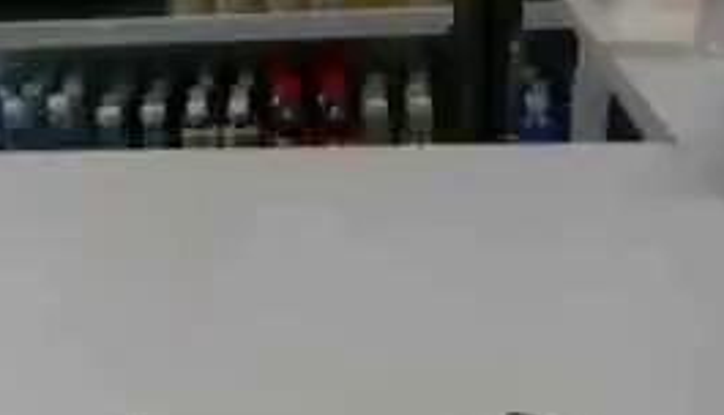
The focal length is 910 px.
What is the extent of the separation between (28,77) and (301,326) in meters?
1.305

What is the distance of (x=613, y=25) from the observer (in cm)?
104.1

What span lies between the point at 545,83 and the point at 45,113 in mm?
820

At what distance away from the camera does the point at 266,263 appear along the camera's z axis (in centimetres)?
54.4

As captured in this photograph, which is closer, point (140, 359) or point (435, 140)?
point (140, 359)

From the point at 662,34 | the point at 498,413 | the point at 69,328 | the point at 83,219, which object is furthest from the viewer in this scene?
the point at 662,34

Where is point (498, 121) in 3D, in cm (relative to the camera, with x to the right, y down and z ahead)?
(19.8, -12.4, 134.6)

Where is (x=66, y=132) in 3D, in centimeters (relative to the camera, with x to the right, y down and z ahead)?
(-48.1, -12.1, 145.4)

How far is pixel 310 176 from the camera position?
66.2 centimetres

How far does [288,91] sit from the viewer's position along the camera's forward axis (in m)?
1.449

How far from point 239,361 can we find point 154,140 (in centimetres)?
107.4

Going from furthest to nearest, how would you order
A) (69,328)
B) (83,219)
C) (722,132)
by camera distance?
(722,132)
(83,219)
(69,328)

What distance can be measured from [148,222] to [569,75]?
107.4 centimetres

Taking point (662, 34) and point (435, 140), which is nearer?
point (662, 34)

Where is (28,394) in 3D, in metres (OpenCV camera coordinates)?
(-0.162, 0.091, 0.427)

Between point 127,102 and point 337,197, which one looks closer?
point 337,197

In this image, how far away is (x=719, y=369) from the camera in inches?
17.26

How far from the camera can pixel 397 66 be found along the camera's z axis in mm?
1599

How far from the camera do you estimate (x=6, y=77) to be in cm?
164.7

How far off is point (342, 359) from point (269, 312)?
6.2 cm

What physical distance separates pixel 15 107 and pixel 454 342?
3.893ft

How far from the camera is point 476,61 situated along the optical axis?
1318 mm

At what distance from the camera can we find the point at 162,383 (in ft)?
1.421
